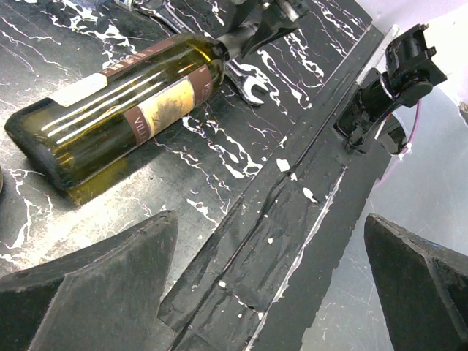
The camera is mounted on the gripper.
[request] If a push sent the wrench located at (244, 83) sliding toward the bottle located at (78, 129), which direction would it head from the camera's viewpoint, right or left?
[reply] left
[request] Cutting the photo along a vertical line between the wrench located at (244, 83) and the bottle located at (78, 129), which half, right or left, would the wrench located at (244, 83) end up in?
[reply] right
